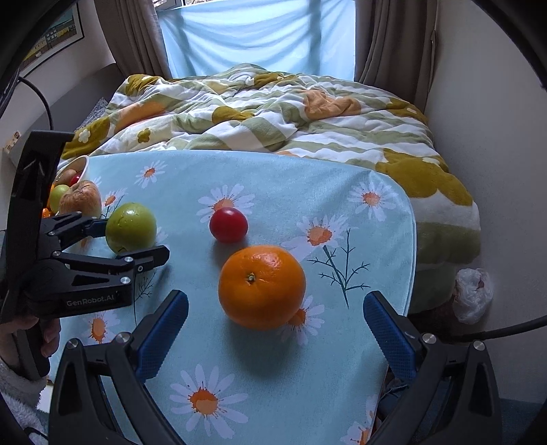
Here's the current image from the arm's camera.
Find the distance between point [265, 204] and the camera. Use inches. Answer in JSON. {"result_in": 8.2}
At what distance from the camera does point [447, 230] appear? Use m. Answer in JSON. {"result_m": 0.274}
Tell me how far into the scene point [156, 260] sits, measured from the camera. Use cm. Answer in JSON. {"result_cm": 16.5}
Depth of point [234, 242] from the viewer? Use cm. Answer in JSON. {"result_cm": 17.7}
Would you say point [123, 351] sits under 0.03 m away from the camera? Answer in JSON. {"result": false}
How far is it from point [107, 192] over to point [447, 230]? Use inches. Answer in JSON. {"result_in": 22.3}
